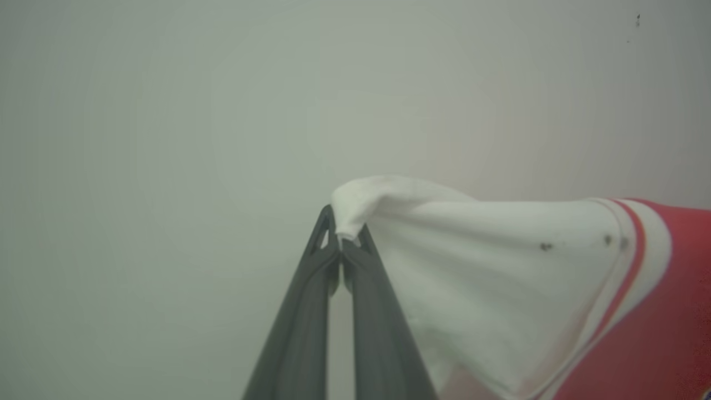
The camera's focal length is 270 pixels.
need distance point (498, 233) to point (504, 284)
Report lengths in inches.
roughly 1.2 in
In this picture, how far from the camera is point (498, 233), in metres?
roughly 0.129 m
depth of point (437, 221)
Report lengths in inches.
roughly 5.0 in
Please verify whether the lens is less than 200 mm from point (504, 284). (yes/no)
yes
